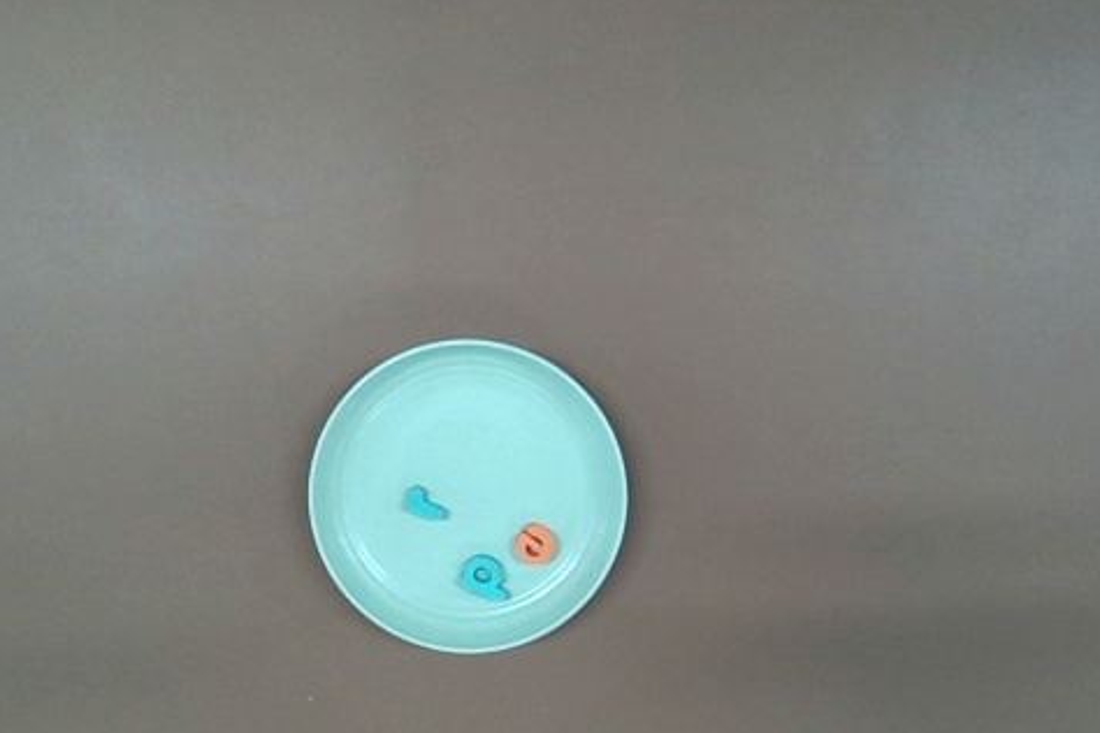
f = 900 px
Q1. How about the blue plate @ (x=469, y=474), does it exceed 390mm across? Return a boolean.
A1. false

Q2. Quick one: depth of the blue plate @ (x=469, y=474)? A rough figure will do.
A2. I'd estimate 0.58m.

